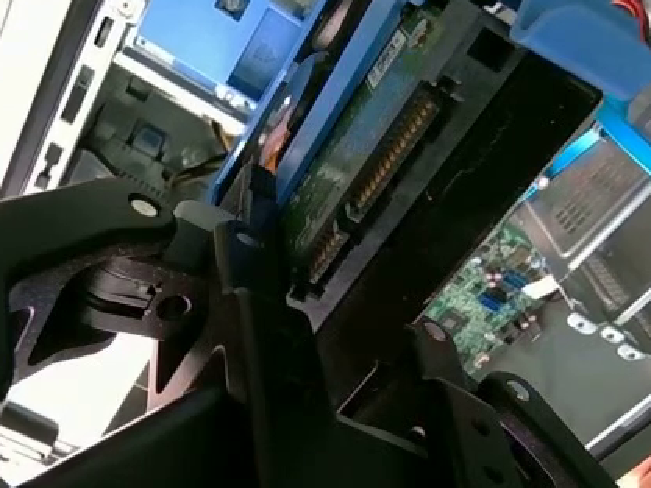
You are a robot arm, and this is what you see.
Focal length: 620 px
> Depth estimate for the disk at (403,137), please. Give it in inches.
4.5 in
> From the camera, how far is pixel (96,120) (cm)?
42.8 cm
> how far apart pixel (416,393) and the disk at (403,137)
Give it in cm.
4.7 cm
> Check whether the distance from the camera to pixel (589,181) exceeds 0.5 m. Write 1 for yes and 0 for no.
0
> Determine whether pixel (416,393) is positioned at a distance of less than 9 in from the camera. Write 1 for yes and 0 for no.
1
